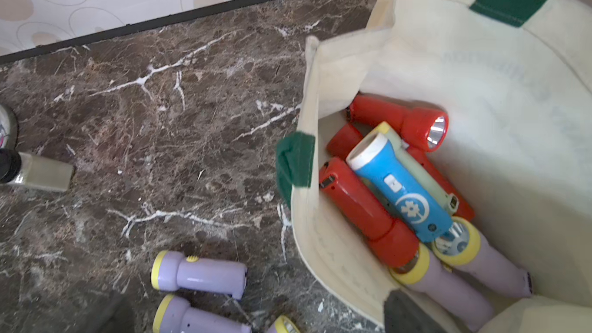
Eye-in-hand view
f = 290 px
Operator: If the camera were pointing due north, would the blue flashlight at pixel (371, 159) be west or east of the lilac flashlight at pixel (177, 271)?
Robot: east
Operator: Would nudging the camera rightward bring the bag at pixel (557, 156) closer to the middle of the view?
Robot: yes
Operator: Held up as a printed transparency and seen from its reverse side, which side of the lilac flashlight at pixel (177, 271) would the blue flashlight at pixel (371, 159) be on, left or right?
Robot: left
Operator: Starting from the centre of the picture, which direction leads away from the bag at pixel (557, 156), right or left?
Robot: left
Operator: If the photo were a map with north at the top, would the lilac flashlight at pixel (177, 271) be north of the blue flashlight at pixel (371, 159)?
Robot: no
